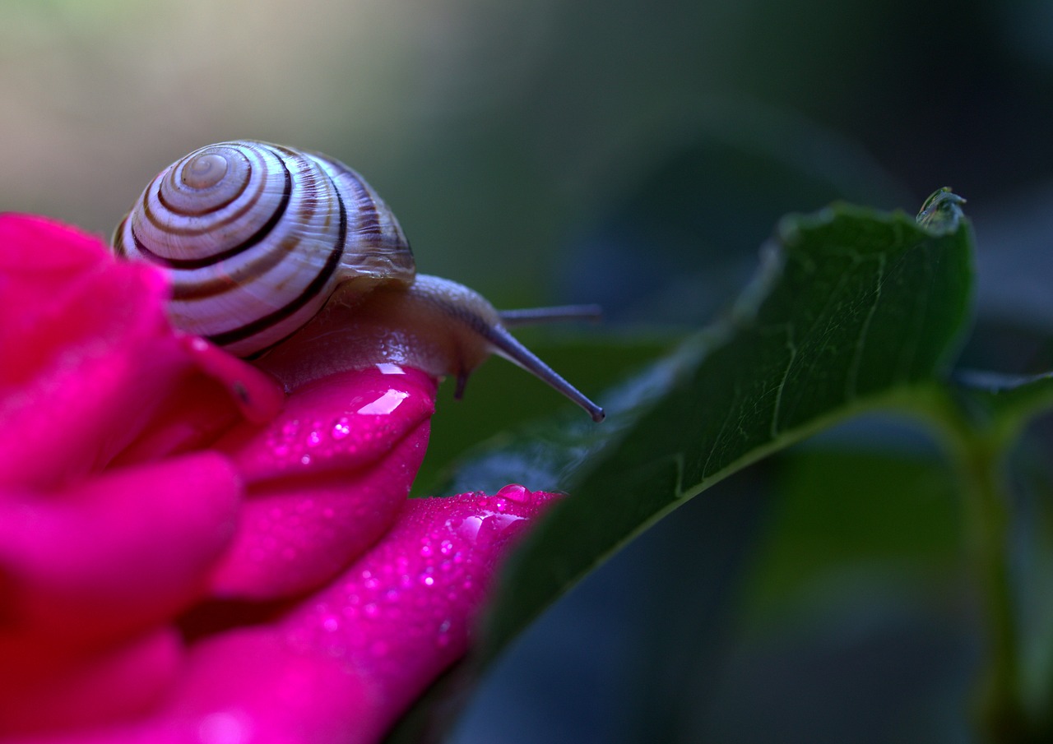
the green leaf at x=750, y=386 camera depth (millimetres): 96
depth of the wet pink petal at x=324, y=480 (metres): 0.096
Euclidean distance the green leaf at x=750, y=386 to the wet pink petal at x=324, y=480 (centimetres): 2.9
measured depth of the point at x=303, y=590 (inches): 3.6
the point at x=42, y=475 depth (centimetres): 8.6
